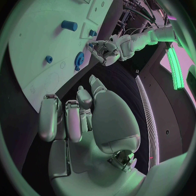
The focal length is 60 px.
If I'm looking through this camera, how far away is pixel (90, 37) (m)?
Around 0.209 meters

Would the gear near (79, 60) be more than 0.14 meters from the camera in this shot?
Yes

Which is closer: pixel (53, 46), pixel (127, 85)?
Pixel (53, 46)

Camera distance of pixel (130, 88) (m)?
Around 1.639 meters

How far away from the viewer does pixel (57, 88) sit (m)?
Around 0.205 meters

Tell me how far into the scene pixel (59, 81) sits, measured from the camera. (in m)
Around 0.192 meters

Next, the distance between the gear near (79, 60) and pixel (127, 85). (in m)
Around 1.664 meters

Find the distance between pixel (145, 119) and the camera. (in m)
Around 1.257 meters

